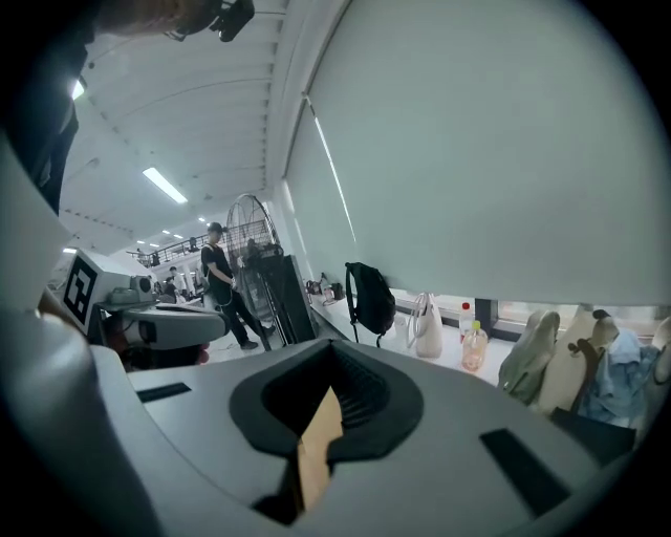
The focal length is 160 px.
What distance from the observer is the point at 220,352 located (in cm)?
186.3

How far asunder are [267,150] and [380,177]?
2326 mm

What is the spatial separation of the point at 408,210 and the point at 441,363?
0.73 m

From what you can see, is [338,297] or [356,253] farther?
[338,297]

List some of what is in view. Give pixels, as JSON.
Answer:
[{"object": "person", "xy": [220, 282]}]

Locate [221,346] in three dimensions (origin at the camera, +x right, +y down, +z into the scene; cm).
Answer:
(-178.6, 134.4, 206.7)

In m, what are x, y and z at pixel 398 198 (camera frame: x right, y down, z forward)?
(0.347, -0.338, 0.760)

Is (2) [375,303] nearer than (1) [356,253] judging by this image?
Yes

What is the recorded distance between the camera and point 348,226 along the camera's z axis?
51.00 inches

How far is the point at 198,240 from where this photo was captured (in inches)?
136.07

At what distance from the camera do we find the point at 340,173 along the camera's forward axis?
45.45 inches

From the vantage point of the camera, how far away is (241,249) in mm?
884

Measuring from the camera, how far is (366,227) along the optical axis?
108.3cm

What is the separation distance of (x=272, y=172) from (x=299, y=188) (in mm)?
1028

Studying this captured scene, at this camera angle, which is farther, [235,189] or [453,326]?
[235,189]

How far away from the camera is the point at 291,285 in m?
1.78

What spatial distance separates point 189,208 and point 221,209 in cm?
77.4

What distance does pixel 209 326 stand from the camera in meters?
0.13
